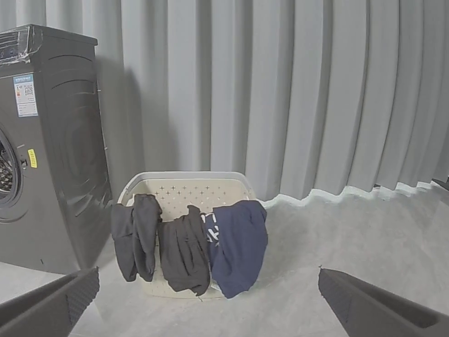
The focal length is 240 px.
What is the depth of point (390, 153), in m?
1.213
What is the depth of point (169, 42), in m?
1.048
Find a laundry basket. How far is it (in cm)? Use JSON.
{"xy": [177, 190], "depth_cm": 83.6}
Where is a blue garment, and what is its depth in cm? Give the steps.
Position in the image: (237, 248)
Edges: (209, 253), (266, 244)
Size in the image = sqrt((266 - 209)^2 + (253 - 244)^2) = 58 px
True size: about 14.6 cm
Distance from the camera = focal length * true size / size in the image = 240 * 14.6 / 58 = 60.4 cm
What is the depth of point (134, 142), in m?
1.158
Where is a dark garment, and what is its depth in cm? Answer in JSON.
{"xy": [134, 224], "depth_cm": 55.4}
